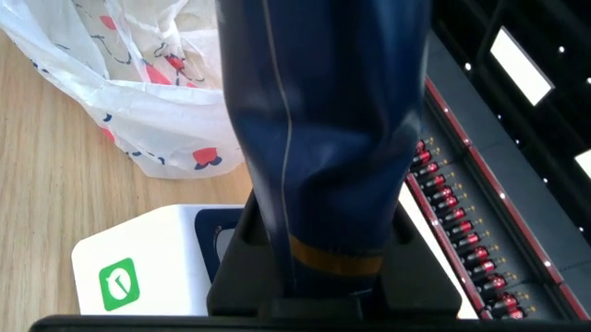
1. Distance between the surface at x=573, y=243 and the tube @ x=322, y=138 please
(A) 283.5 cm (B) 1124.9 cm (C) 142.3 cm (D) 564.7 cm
(A) 283.5 cm
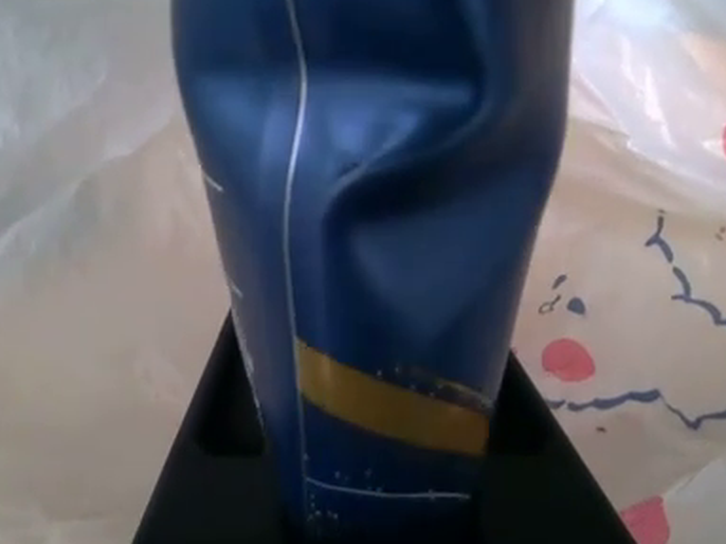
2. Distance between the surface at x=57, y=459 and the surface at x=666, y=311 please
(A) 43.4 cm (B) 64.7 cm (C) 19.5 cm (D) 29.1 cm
(C) 19.5 cm
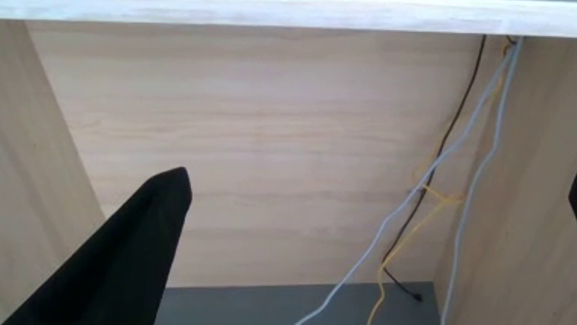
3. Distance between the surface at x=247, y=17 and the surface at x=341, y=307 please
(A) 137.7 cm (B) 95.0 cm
(B) 95.0 cm
